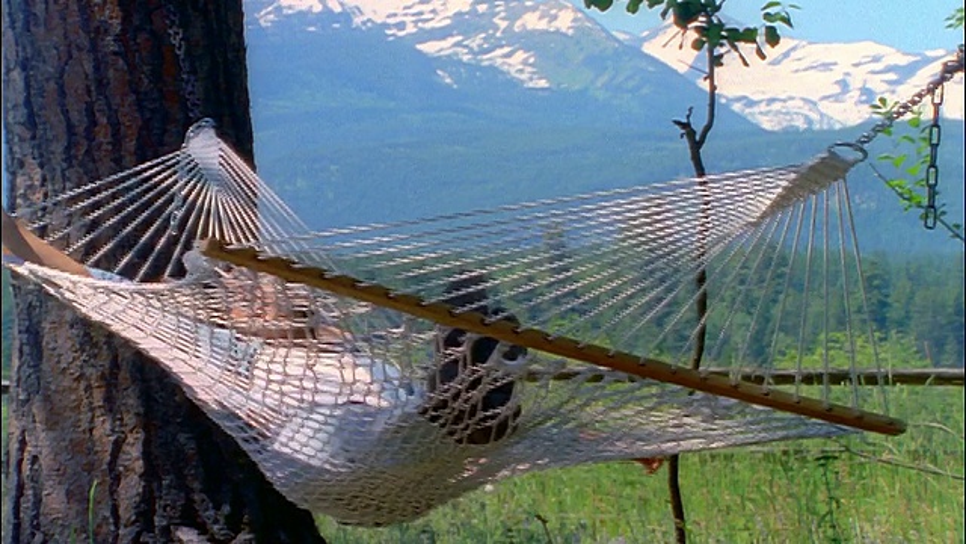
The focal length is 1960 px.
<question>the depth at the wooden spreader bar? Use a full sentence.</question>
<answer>The range from the camera to the wooden spreader bar is 325cm.</answer>
